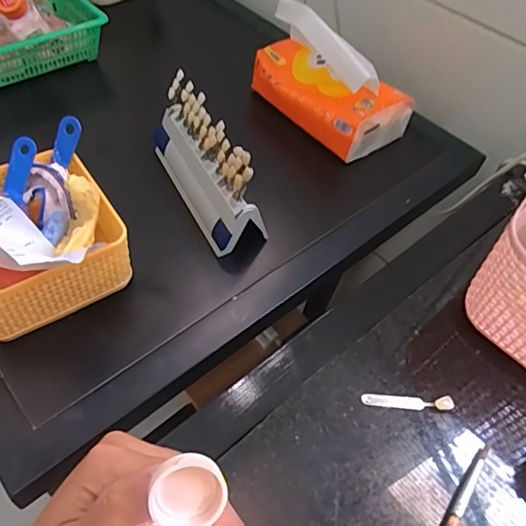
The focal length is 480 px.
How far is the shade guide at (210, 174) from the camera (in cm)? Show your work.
Endpoints: (173, 77), (267, 238)
True span: about 18.4 cm
Apparent span = sqrt((267 - 173)^2 + (238 - 77)^2) = 186 px
Depth = focal length * true span / apparent span = 480 * 18.4 / 186 = 47.5 cm
